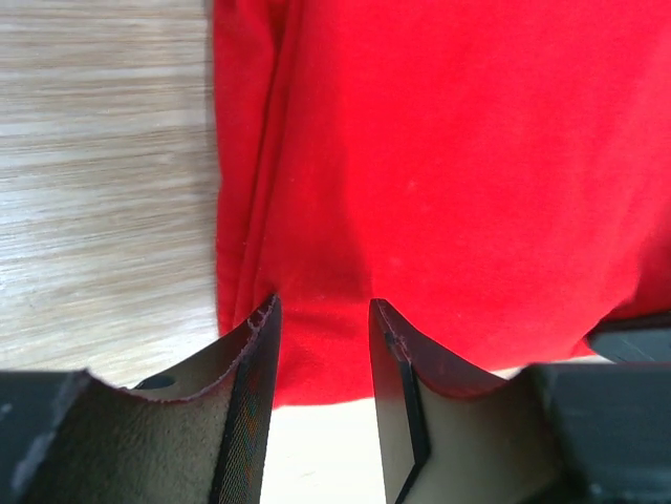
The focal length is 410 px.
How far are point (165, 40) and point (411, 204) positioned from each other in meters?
0.10

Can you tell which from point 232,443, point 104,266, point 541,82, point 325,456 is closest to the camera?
point 232,443

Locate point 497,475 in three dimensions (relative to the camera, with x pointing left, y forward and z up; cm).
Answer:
(-1.8, 4.6, -2.5)

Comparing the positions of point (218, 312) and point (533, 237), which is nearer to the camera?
point (218, 312)

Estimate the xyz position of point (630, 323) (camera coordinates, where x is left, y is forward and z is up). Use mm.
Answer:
(-158, 219, -37)

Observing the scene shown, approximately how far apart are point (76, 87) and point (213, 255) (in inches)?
2.47

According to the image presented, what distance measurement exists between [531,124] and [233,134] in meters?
0.11

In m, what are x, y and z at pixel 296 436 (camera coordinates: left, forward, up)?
(0.021, 0.209, -0.093)

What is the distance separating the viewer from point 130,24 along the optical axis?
10.3 centimetres

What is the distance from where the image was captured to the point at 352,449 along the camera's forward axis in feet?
0.77

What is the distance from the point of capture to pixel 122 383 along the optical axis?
0.15m

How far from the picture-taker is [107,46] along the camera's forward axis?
4.08 inches

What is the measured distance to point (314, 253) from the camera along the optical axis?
0.15 meters

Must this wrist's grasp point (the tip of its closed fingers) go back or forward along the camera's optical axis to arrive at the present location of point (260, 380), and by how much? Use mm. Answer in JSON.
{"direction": "back", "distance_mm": 48}

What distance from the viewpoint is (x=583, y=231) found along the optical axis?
0.638 ft

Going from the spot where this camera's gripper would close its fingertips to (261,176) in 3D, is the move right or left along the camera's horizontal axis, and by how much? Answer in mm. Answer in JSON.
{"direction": "left", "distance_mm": 21}

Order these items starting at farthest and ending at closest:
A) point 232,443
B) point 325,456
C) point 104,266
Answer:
point 325,456 > point 104,266 > point 232,443

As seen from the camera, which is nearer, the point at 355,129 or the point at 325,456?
the point at 355,129

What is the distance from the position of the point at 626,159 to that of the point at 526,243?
57 millimetres

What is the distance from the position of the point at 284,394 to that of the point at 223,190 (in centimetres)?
9.1

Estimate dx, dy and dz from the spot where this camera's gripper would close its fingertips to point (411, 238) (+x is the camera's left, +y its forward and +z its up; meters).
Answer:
(-0.033, 0.016, 0.024)

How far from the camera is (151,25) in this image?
0.345ft

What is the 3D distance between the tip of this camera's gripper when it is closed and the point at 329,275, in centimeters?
1.2

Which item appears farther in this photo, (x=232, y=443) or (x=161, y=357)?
(x=161, y=357)

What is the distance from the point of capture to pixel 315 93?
0.12m

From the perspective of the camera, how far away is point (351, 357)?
6.94 inches

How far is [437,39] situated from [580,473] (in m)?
0.13
